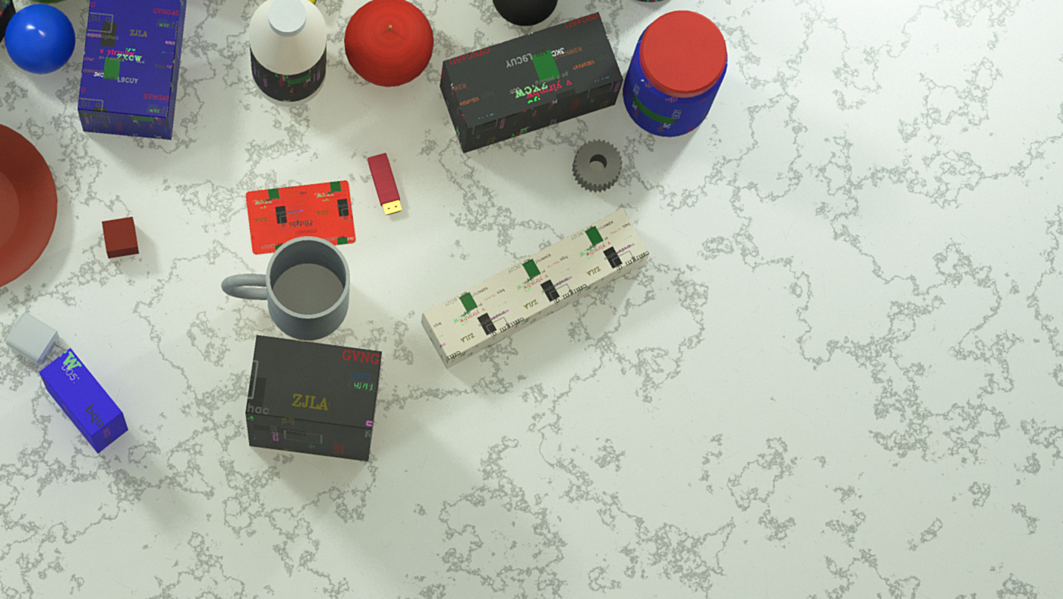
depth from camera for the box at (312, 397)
2.48 meters.
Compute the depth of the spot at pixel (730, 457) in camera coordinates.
2.65 meters.
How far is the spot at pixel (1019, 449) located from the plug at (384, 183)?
0.57 meters.
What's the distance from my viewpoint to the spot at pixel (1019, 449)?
2.66 meters.
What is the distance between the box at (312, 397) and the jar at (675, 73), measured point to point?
0.40 meters.
